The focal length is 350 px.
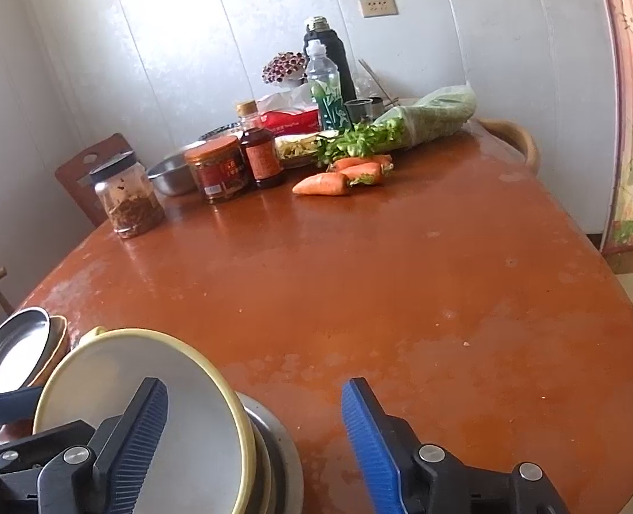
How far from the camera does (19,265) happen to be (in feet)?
3.21

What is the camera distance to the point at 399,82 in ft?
3.75

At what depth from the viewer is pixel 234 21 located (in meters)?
1.05

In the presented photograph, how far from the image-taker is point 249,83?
1.19 meters

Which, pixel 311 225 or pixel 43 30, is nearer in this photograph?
pixel 311 225

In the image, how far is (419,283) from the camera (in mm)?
315

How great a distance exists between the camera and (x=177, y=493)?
13.4 centimetres

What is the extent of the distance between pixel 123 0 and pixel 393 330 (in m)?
1.52

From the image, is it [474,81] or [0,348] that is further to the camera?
[474,81]

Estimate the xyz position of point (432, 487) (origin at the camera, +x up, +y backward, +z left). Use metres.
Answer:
(-0.052, -0.066, -0.029)

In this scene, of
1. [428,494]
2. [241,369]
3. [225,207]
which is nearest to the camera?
[428,494]

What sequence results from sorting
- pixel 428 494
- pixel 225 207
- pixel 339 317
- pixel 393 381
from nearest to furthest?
pixel 428 494
pixel 393 381
pixel 339 317
pixel 225 207

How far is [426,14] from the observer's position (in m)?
0.98

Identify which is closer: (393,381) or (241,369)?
(393,381)

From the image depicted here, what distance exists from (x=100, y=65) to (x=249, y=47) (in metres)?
0.66

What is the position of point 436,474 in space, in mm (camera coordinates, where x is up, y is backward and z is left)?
(-50, -70, -31)

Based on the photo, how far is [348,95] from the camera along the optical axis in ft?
2.60

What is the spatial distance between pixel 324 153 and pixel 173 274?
32.7cm

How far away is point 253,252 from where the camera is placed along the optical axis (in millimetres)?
418

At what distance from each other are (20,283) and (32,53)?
1060 mm

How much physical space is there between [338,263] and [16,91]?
152.8cm

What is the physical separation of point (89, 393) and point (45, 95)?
1.65 m

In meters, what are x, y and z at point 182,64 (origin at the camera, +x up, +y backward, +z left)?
(0.758, -1.150, 0.477)
